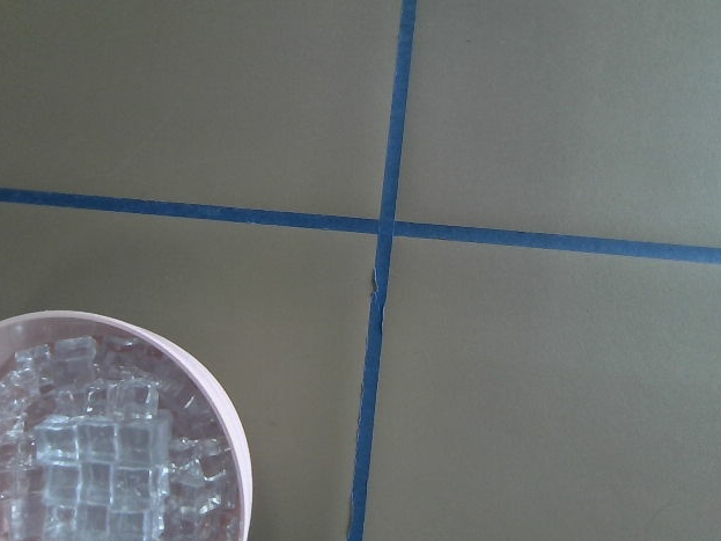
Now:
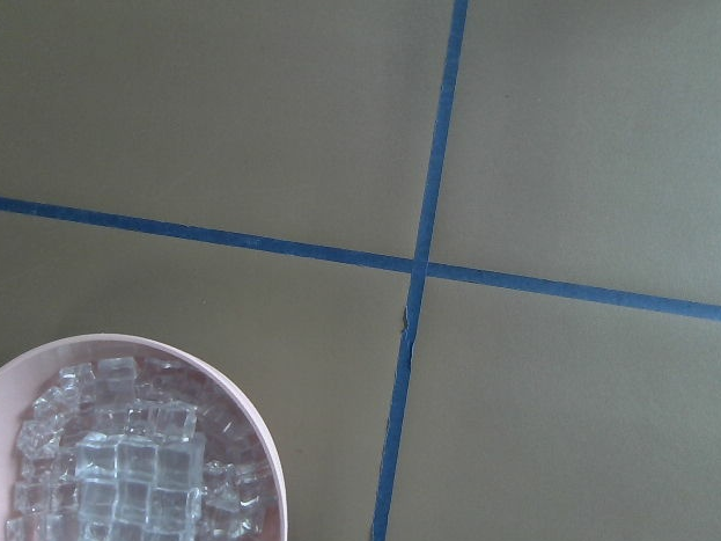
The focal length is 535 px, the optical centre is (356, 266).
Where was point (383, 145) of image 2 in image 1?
[341, 102]
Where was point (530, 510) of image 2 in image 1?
[514, 471]
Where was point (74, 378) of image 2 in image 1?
[31, 360]
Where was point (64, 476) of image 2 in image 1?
[29, 461]
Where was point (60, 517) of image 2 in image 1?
[27, 502]
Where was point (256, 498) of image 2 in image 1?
[222, 472]
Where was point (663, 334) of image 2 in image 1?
[645, 280]
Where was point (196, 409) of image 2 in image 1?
[157, 385]
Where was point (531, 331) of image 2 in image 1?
[506, 286]
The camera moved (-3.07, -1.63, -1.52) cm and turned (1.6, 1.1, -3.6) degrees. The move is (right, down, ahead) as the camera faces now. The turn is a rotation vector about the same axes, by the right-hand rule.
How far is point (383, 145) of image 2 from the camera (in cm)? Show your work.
Match in image 1: (341, 102)
Lens distortion: small
With the camera's turn undone = (341, 102) rotated by (-1.6, -1.1, 3.6) degrees = (341, 117)
Parallax in x = 341 - 383 = -42 px
Pixels from centre = 341 - 356 = -15 px
Depth = (focal length · move right - pixels from centre · move ahead) / parallax = (535 · (-3.07) - (-15) · (-1.52)) / (-42) = (-1642.45 - 22.8) / (-42) = -1665.25 / (-42) = 39.6 cm
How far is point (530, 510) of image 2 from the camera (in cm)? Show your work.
Match in image 1: (514, 471)
Lens distortion: small
With the camera's turn undone = (514, 471) rotated by (-1.6, -1.1, 3.6) degrees = (491, 496)
Parallax in x = 491 - 530 = -39 px
Pixels from centre = 491 - 356 = 135 px
Depth = (focal length · move right - pixels from centre · move ahead) / parallax = (535 · (-3.07) - 135 · (-1.52)) / (-39) = (-1642.45 - (-205.2)) / (-39) = -1437.25 / (-39) = 36.9 cm
